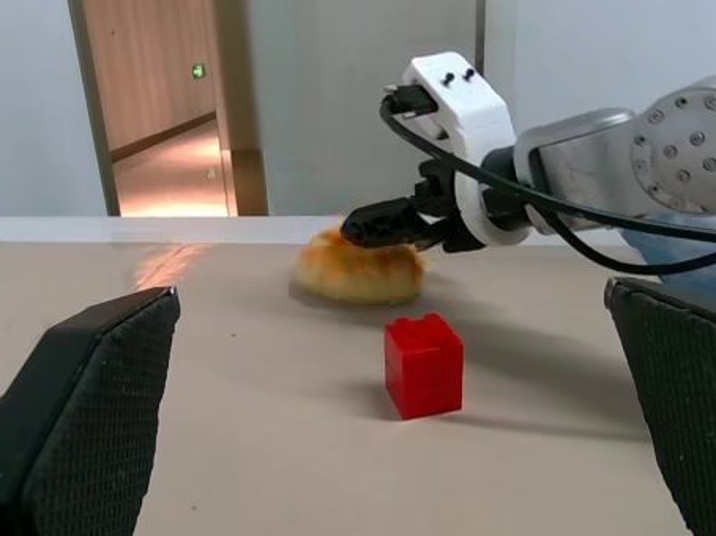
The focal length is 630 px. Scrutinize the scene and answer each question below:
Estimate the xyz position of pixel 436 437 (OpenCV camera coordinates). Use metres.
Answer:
(0.036, 0.078, 0.286)

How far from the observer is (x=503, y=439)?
28.3cm

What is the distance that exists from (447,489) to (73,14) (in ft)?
3.28

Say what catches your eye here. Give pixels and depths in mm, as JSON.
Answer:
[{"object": "red cube", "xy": [425, 364], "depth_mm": 290}]

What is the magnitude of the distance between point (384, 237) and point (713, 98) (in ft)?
0.64

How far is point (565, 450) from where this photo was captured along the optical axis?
275 millimetres

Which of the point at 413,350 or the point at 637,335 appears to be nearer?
the point at 637,335

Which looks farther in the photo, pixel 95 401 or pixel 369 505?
pixel 369 505

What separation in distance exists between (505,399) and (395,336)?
0.215ft

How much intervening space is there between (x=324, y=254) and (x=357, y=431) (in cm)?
16.3

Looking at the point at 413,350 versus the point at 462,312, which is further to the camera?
the point at 462,312

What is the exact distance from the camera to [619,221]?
0.954ft

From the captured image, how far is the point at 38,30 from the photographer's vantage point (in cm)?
90.0

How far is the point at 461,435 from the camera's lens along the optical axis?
0.29 meters

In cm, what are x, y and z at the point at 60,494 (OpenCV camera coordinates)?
(-3.0, 2.3, 6.1)

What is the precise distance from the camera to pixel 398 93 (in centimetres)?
36.1

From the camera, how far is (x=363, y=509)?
0.24 m

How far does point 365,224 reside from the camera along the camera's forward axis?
401mm
